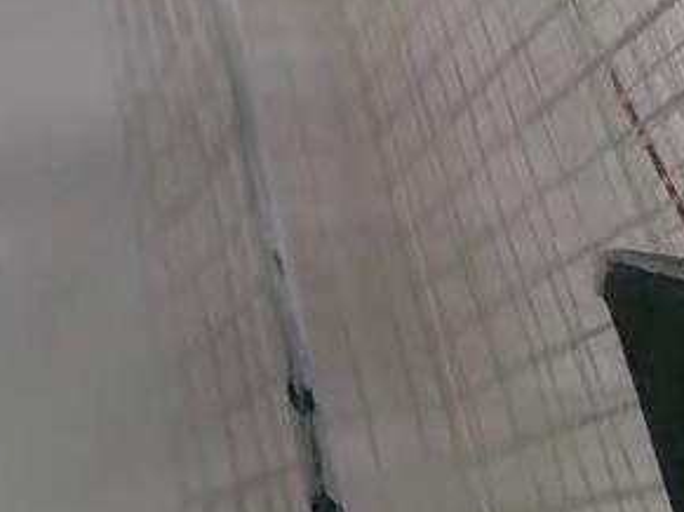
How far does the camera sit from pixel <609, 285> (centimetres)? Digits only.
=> 10.6
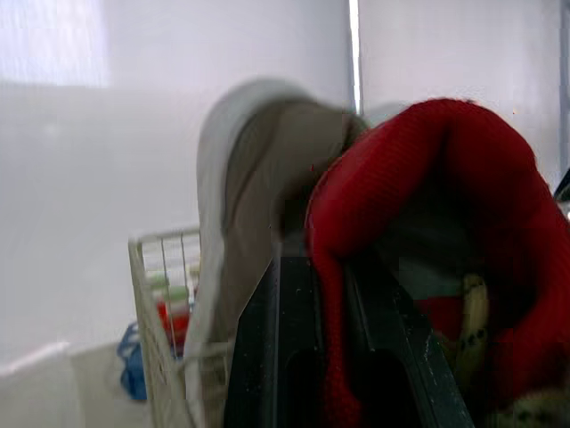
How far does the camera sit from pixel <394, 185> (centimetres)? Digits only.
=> 6.7
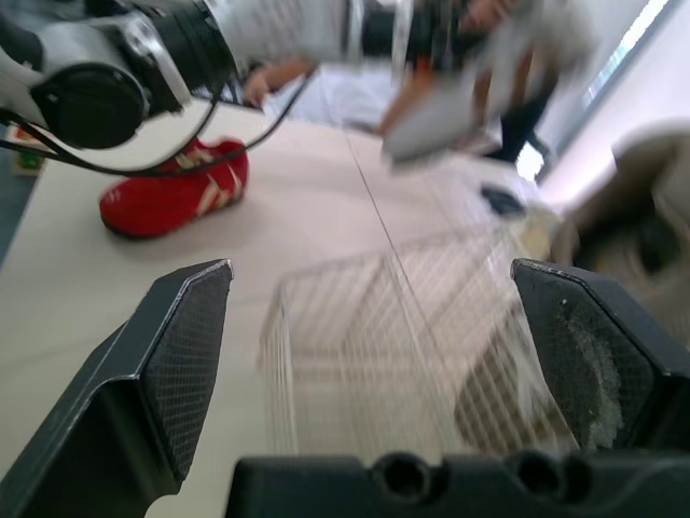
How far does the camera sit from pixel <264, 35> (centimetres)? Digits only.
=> 30.5
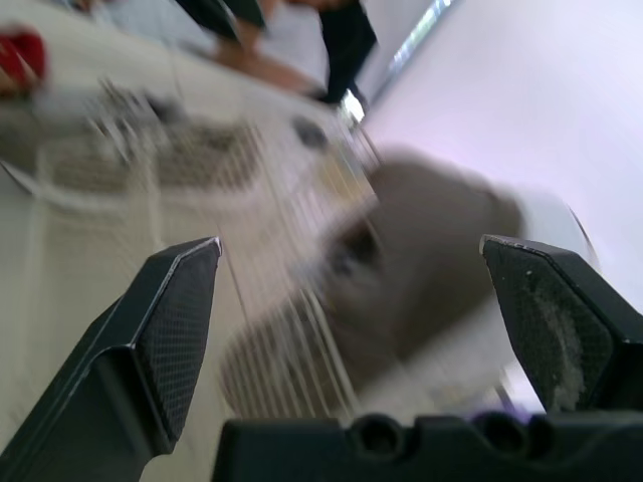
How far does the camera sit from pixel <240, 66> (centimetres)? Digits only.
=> 86.4
